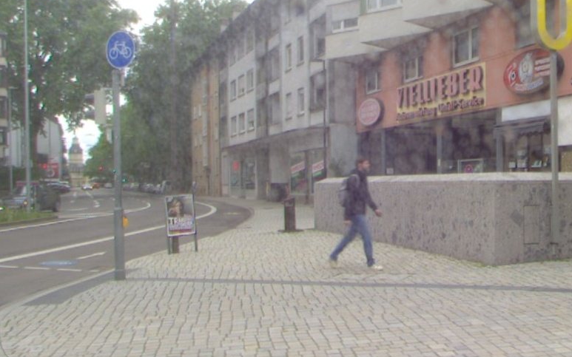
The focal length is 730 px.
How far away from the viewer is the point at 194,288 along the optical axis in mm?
10875

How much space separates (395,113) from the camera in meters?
32.2

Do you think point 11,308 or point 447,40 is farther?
point 447,40

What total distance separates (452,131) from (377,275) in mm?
18199

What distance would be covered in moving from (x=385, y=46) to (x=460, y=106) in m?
6.65

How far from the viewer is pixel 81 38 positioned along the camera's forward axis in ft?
253

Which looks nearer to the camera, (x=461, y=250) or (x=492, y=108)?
(x=461, y=250)

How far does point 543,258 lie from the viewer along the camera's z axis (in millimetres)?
11697

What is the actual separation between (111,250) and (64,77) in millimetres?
63700

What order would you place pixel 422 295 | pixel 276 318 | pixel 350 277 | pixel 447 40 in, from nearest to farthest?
pixel 276 318, pixel 422 295, pixel 350 277, pixel 447 40

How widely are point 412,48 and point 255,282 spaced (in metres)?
21.3

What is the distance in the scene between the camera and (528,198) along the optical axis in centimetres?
1161

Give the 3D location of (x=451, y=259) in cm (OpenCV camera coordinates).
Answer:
(293, 138, 1250)

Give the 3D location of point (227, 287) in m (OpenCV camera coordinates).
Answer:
(-0.82, 1.53, 10.73)

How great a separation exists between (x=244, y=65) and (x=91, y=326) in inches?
1916

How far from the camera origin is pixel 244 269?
41.8 feet

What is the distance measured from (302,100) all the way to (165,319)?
34.5 m

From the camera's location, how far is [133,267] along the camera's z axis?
1452 centimetres

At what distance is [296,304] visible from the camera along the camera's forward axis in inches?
355

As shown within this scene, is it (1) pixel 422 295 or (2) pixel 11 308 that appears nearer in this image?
(1) pixel 422 295

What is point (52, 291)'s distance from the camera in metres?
11.6

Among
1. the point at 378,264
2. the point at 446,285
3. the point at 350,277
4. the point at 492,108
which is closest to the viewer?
the point at 446,285

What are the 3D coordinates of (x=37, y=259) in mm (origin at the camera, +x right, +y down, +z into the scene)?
(-5191, 1658, 16197)
